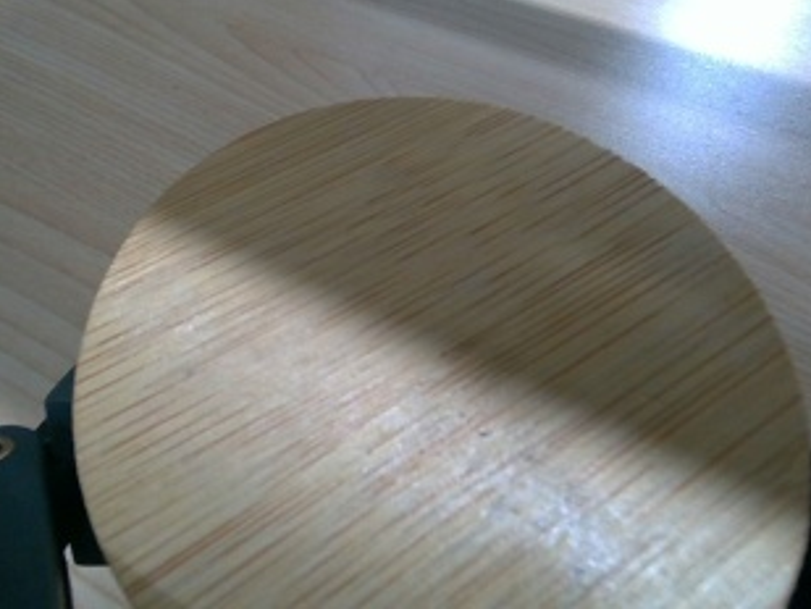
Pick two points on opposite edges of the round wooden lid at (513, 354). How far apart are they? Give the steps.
Physical size: about 6.5 cm
Edges: (82, 354), (786, 354)
Apparent size = 786 - 82 = 704 px
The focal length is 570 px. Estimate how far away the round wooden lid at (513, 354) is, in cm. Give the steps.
Depth = focal length * physical size / apparent size = 570 * 6.5 / 704 = 5.3 cm
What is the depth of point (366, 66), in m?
0.205
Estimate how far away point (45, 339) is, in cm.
15.0
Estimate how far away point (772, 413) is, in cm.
4.9
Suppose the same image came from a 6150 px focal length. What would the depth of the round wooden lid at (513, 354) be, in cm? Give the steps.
Depth = focal length * physical size / apparent size = 6150 * 6.5 / 704 = 56.8 cm
